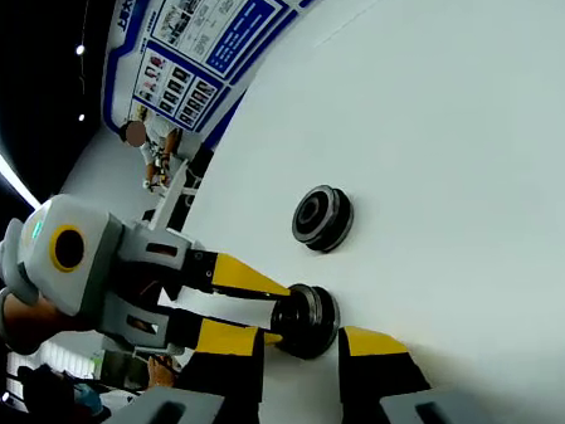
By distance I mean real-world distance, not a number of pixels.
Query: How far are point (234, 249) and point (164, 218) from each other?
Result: approximately 182.9 cm
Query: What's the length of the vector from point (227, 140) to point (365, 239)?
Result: approximately 63.7 cm
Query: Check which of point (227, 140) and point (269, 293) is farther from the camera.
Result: point (227, 140)
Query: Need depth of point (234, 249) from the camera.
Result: approximately 30.7 cm
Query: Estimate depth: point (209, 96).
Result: approximately 289.0 cm
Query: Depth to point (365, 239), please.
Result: approximately 15.0 cm
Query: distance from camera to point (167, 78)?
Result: approximately 272.9 cm
